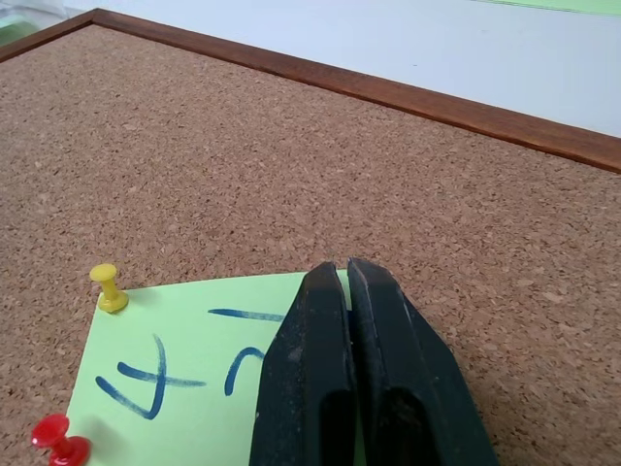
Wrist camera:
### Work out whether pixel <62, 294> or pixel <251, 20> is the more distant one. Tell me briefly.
Comparing pixel <251, 20> and pixel <62, 294>, the more distant object is pixel <251, 20>.

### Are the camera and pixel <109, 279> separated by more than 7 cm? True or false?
True

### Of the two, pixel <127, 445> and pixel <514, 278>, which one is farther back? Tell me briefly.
Between pixel <127, 445> and pixel <514, 278>, the one lying at greater depth is pixel <514, 278>.

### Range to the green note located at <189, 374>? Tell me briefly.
The green note located at <189, 374> has a depth from the camera of 9.7 cm.

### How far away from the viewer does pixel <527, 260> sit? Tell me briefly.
The estimated depth of pixel <527, 260> from the camera is 11.1 cm.

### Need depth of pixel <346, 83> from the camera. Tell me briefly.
The distance from the camera to pixel <346, 83> is 18.1 cm.

